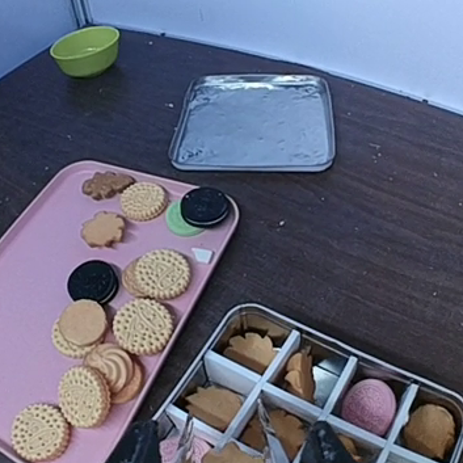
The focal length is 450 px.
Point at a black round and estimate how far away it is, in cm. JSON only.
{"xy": [92, 280], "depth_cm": 38.0}
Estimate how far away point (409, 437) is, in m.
0.245
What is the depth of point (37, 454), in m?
0.271
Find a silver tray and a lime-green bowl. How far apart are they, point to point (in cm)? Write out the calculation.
Silver tray: at (266, 122), depth ≈ 53.7 cm
Lime-green bowl: at (87, 62), depth ≈ 62.5 cm
Gap in the image plane ≈ 28.1 cm
Depth gap = 62.5 - 53.7 = 8.8 cm
Straight-line distance = √(gap in the image plane² + depth gap²) = √(28.1² + 8.8²) = 29.4 cm
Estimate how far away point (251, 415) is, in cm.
25.9
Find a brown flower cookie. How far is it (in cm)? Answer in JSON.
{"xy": [106, 184], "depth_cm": 46.5}
